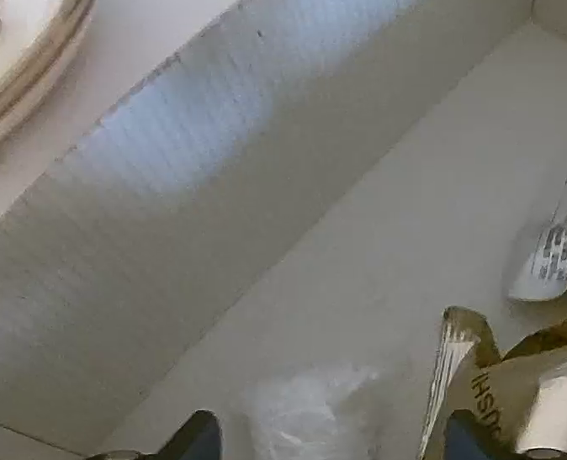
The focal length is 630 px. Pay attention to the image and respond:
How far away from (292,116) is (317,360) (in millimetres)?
80

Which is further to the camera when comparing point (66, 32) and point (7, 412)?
point (66, 32)

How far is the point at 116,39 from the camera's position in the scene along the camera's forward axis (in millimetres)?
319

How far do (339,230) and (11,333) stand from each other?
0.121 m

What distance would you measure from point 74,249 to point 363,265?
0.339 feet

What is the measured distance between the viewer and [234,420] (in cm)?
20.2

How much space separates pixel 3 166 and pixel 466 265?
224 mm

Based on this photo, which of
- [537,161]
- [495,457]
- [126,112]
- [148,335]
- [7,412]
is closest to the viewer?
[495,457]

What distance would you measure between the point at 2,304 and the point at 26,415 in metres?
0.045

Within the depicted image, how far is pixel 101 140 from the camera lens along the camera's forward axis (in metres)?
0.148

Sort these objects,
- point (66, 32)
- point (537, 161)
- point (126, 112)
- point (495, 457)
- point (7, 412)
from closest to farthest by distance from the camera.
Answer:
point (495, 457) < point (126, 112) < point (7, 412) < point (537, 161) < point (66, 32)

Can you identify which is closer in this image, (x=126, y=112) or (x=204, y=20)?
(x=126, y=112)

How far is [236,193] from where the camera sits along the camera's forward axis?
193 millimetres

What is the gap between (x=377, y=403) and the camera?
19.3 centimetres

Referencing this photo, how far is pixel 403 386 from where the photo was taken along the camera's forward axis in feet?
0.642

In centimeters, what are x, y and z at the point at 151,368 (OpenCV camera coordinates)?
(-4.6, 4.7, 20.8)

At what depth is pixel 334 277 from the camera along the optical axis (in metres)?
0.220

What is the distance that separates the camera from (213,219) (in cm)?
19.2

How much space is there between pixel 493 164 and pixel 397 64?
54 mm

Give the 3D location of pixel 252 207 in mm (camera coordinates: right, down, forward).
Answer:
(-10, -7, 202)

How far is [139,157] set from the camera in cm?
15.9

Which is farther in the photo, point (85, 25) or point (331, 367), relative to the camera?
point (85, 25)

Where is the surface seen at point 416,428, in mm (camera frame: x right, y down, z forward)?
(42, 63, 188)
